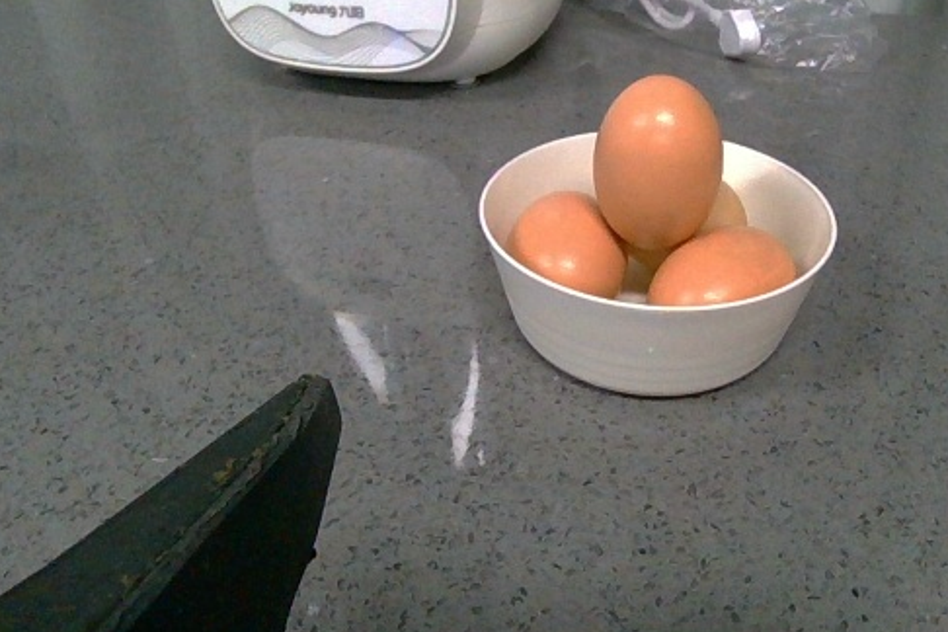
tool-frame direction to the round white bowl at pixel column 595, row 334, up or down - down
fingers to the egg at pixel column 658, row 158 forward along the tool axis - 14 centimeters
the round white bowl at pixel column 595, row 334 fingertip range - 13 centimeters
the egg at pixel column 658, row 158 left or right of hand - right
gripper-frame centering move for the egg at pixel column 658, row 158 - 2 centimeters to the right, 3 centimeters down
